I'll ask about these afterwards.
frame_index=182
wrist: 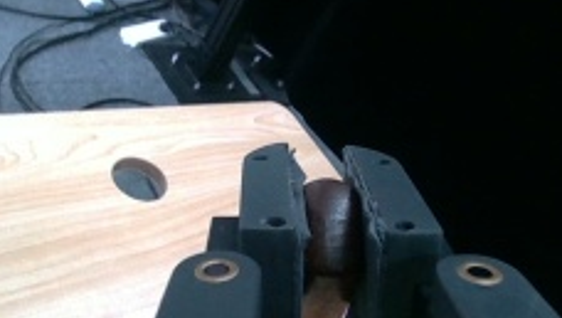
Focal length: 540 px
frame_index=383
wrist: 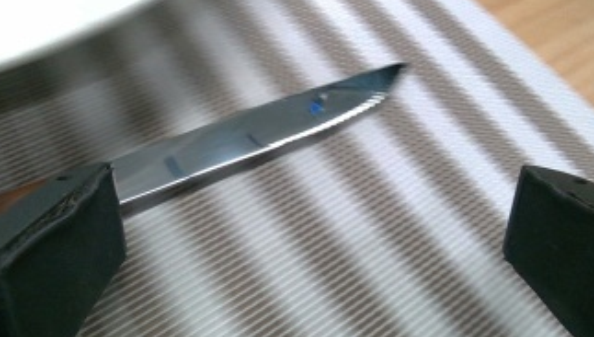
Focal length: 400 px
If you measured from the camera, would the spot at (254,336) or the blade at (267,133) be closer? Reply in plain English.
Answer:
The spot at (254,336) is in front.
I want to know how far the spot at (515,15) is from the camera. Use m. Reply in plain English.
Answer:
0.16 meters from the camera.
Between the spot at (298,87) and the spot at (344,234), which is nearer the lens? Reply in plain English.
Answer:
The spot at (344,234), by the look of it.
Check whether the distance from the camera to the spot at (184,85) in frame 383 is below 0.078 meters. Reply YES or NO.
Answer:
NO
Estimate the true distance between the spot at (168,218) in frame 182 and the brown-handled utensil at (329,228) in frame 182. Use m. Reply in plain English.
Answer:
About 0.37 meters, straight-line.
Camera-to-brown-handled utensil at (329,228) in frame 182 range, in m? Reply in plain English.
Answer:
Estimated at 0.10 meters.
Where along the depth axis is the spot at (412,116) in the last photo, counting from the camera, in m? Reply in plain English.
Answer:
The camera is 0.13 meters from the spot at (412,116) in the last photo.
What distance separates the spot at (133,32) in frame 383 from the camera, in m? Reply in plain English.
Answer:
Its depth is about 0.13 meters.
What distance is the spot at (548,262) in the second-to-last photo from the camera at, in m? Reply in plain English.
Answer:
About 1.19 meters.
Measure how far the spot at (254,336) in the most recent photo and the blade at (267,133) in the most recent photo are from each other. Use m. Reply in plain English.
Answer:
Estimated: 0.06 meters.
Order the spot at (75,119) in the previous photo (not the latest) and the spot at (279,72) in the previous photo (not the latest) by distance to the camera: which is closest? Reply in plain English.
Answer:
The spot at (75,119) in the previous photo (not the latest) is nearer.
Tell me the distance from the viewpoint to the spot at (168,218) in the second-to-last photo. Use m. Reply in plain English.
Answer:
Depth: 0.45 meters.
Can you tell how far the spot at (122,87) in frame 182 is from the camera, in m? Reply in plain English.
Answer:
The spot at (122,87) in frame 182 sits about 1.60 meters away.
